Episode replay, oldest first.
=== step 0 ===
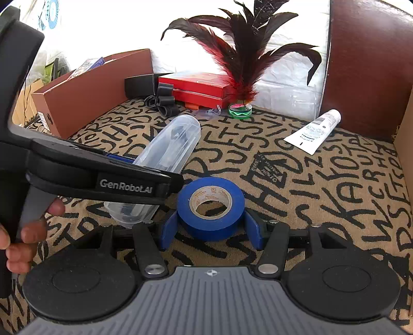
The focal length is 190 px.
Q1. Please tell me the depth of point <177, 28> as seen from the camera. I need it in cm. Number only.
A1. 23.2

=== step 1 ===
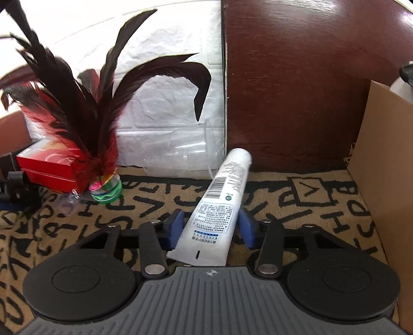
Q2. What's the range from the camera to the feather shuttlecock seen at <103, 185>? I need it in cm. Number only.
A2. 17.4

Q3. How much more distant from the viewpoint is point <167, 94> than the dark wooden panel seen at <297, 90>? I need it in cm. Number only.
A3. 3.7

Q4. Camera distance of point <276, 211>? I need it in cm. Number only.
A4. 16.4

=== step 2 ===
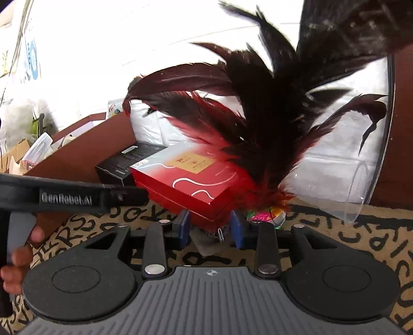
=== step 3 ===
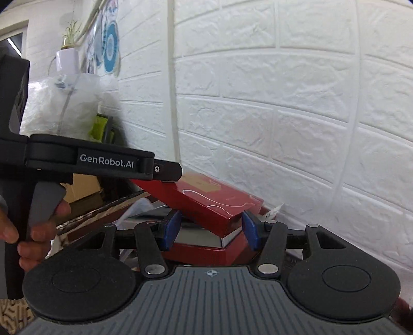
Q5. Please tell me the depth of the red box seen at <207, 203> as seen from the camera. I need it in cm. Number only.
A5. 13.2

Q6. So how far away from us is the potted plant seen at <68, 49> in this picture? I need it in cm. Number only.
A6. 82.3

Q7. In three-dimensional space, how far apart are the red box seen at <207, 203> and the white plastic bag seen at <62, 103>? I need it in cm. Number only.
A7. 64.6

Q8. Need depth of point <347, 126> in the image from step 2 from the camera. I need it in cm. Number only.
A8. 17.0

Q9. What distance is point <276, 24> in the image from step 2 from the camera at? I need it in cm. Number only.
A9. 15.1

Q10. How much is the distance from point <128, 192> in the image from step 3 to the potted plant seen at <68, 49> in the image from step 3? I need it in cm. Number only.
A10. 104.5

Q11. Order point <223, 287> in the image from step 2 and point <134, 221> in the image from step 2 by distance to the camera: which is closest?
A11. point <223, 287> in the image from step 2

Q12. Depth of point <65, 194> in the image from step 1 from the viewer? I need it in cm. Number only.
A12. 19.0

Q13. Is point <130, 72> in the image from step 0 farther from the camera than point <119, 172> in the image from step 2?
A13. Yes.

